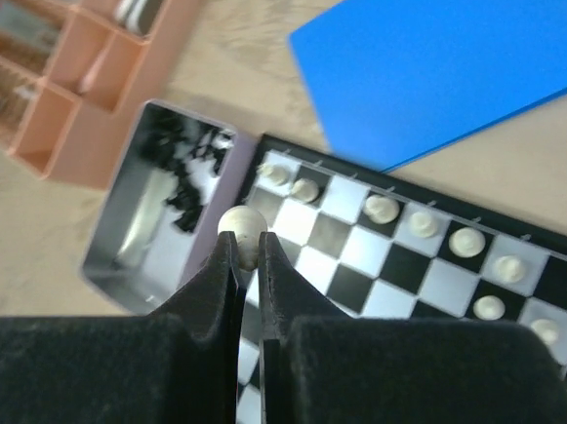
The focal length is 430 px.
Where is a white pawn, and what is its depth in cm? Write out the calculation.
Pixel: (379, 205)
Opposite edges: (364, 205), (397, 215)
Apparent size = √((397 − 364)² + (215 − 205)²) = 34 px
Real size ≈ 2.5 cm
Depth = focal length × real size / apparent size = 430 × 2.5 / 34 = 31.6 cm
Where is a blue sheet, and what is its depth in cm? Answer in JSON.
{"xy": [474, 34], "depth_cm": 32.0}
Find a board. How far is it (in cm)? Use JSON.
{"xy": [390, 275], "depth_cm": 31.7}
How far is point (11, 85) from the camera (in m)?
0.574
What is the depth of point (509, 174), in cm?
30.6
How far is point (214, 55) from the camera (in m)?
0.442
